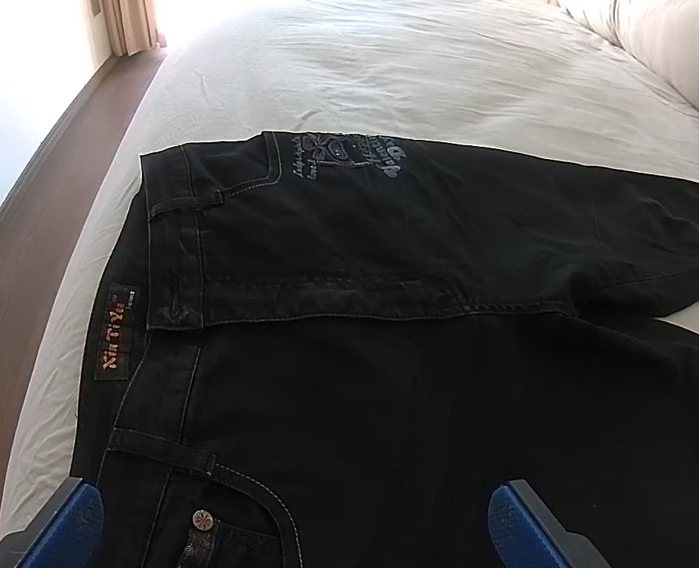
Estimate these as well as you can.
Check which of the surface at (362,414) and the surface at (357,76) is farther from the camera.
surface at (357,76)
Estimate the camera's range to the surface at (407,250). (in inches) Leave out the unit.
15.1
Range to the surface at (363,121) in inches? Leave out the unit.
22.4
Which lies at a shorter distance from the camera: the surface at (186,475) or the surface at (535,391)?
surface at (186,475)
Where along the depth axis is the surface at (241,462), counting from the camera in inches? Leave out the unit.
9.9
